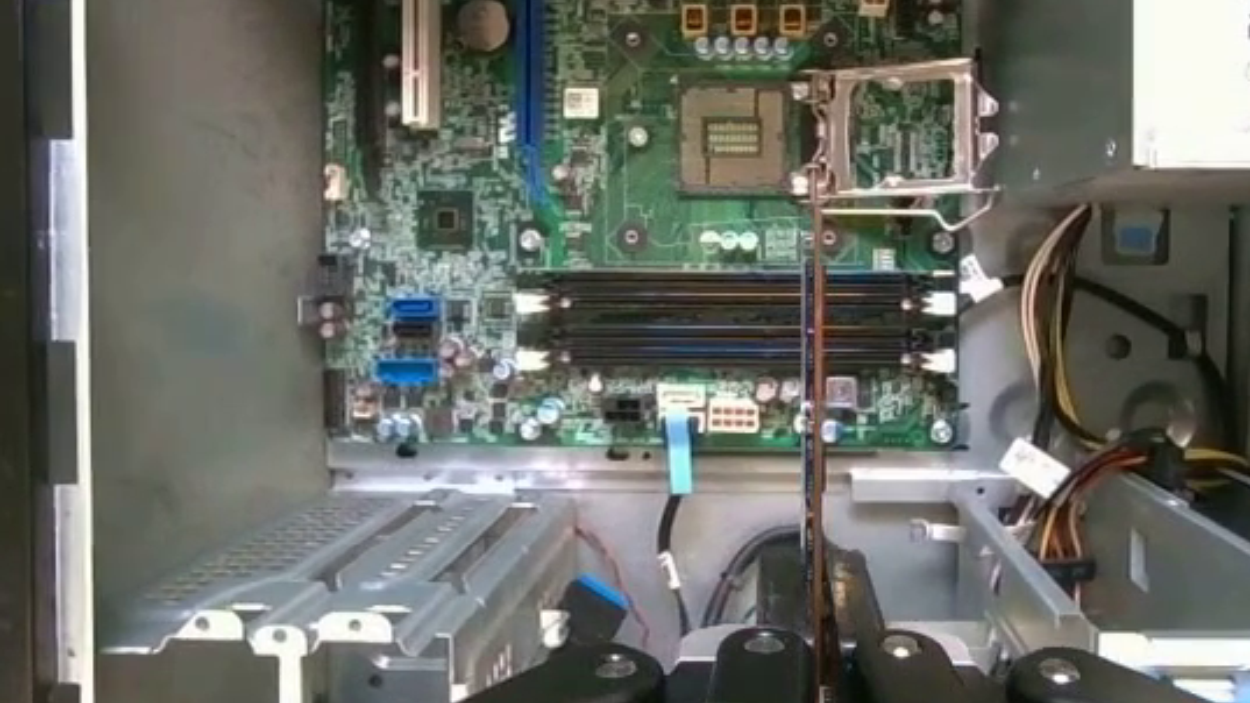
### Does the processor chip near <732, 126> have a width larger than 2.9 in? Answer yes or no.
no

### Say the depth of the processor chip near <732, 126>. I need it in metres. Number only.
0.348

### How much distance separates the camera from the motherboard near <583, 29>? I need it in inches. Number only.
13.8

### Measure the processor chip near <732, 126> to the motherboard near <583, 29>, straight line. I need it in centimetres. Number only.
6.8

